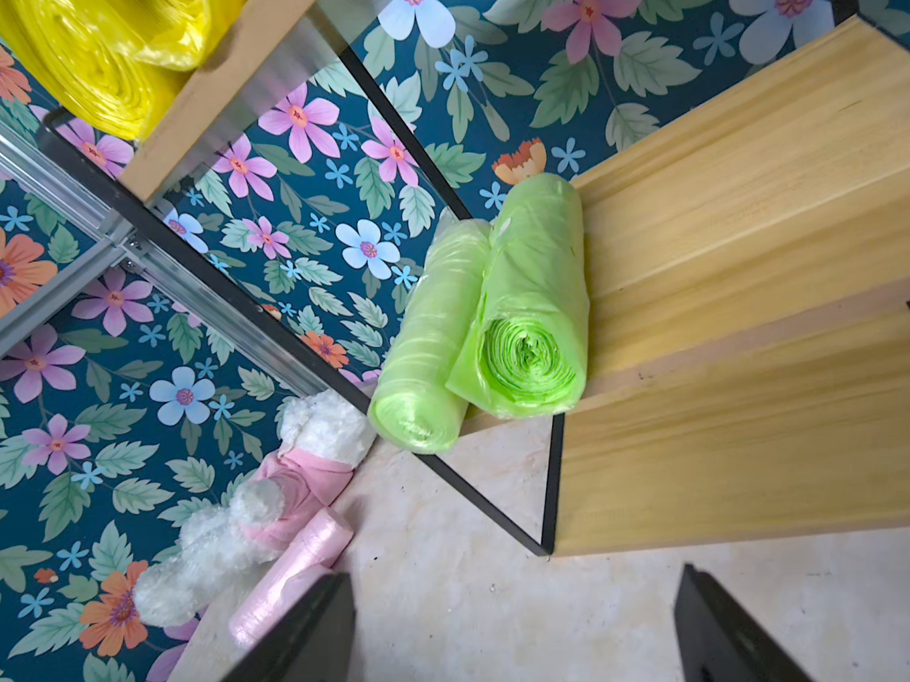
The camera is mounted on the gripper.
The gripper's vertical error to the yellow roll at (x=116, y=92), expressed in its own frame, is 0.090 m up.
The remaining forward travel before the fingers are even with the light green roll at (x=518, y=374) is 0.116 m.
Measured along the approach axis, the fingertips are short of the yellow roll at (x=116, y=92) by 0.107 m.
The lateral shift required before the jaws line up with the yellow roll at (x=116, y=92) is 0.132 m to the left.
